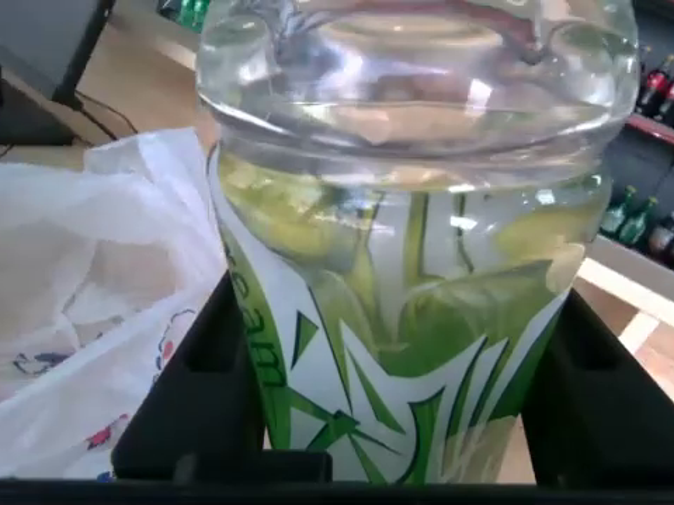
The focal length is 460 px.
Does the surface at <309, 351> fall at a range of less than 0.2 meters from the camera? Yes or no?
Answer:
Yes
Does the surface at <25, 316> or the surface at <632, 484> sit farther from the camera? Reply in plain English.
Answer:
Of the surface at <25, 316> and the surface at <632, 484>, the camera is farther from the surface at <25, 316>.
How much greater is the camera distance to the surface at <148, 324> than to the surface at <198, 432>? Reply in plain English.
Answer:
With the surface at <198, 432> set to zero depth, the surface at <148, 324> sits at 0.198 meters.
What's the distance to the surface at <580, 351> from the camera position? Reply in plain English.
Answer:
The depth of the surface at <580, 351> is 0.084 meters.
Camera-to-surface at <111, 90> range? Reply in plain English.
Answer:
The distance from the camera to the surface at <111, 90> is 0.716 meters.
